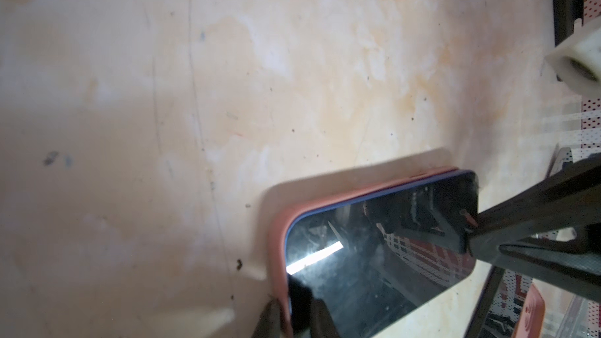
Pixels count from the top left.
the pink phone case at (288, 214) forward separation from fingertips along the approach axis ... 0.6 inches
Cam-frame fingertip up/down to face the pink phone case at (288, 214) ... up
